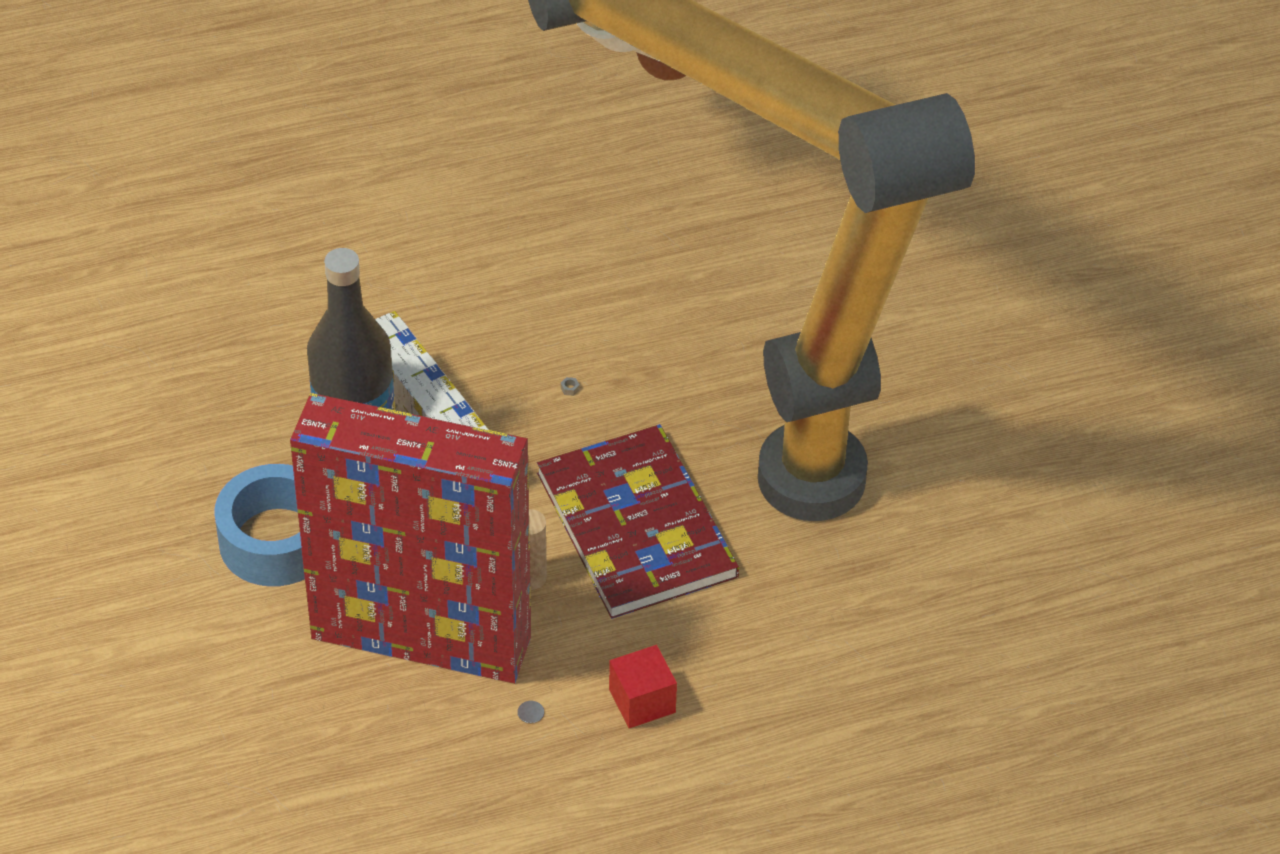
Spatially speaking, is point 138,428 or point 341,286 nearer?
point 341,286

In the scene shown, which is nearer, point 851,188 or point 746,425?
point 851,188

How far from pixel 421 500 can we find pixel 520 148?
709mm

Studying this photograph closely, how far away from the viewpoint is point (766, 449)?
2.944 m

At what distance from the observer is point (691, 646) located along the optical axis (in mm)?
2837

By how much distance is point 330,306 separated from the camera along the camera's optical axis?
2.760 meters

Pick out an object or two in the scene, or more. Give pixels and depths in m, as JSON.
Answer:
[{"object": "book", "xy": [637, 521], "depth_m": 2.908}, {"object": "box", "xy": [414, 536], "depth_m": 2.677}]

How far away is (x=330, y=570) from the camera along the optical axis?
2.746 metres

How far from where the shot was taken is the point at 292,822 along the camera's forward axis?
2708 millimetres

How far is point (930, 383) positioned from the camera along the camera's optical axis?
3047 mm

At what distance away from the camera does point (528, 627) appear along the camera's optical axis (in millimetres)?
2815

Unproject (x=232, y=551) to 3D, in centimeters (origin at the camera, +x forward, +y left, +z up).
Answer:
(285.4, 37.3, -11.4)

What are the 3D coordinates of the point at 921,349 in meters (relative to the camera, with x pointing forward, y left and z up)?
(3.076, -0.278, 0.076)

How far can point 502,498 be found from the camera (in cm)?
260.6

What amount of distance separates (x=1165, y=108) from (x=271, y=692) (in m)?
1.173

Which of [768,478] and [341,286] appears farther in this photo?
[768,478]

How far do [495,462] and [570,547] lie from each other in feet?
1.045

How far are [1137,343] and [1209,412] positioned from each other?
10.8cm
